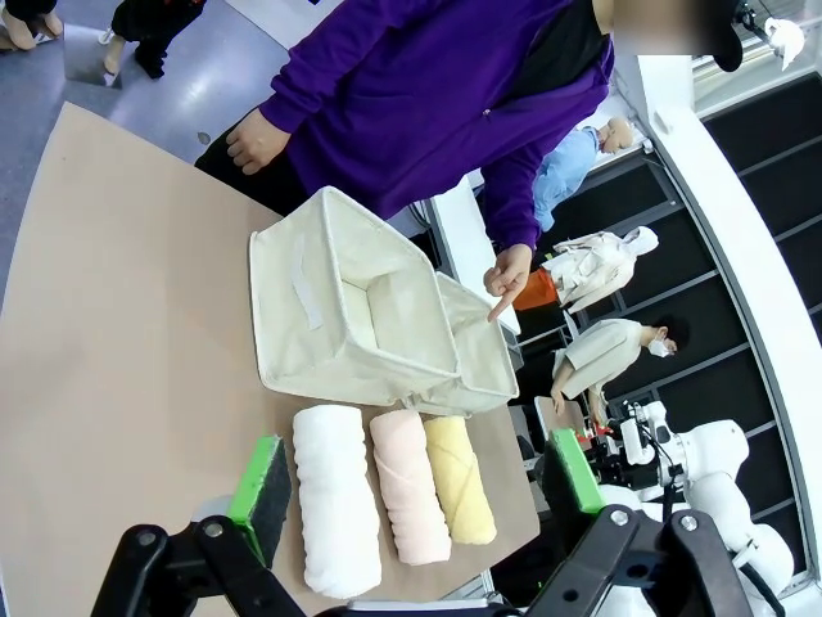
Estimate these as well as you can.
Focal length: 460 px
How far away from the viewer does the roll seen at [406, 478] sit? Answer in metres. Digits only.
0.593
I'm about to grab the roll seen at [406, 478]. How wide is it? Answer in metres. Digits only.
0.072
